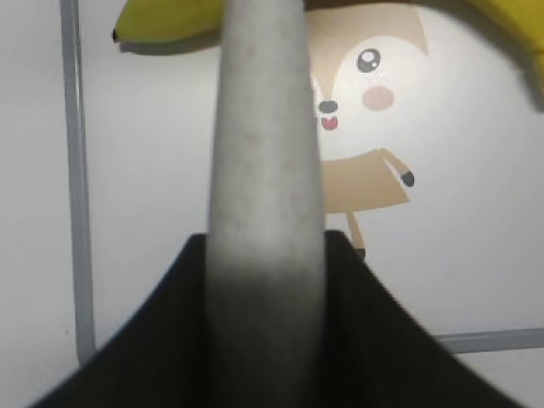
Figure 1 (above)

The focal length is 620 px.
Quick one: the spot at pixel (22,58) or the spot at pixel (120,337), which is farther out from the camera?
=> the spot at pixel (22,58)
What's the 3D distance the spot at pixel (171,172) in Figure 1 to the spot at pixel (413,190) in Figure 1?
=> 10.3 cm
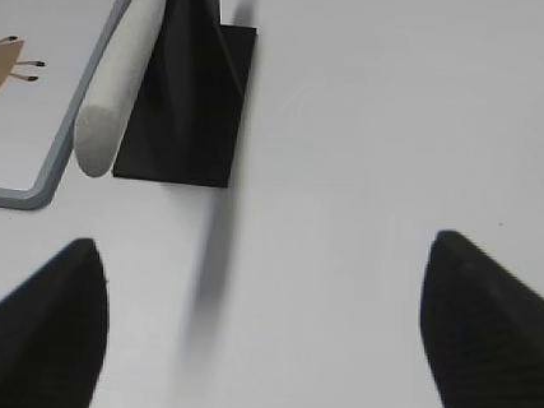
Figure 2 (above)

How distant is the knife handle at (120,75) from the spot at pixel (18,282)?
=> 16.8 cm
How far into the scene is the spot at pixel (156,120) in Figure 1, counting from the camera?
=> 26.9 cm
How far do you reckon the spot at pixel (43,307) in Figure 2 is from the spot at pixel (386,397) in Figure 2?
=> 27.6 cm
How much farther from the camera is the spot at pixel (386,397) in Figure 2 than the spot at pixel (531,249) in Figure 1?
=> 7.9 cm
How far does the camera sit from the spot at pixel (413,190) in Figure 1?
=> 26.2 cm
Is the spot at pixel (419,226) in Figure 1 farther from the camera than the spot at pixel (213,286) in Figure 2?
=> nope
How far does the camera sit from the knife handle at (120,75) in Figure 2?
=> 26.4 cm
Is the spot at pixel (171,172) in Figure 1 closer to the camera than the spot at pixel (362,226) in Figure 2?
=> yep
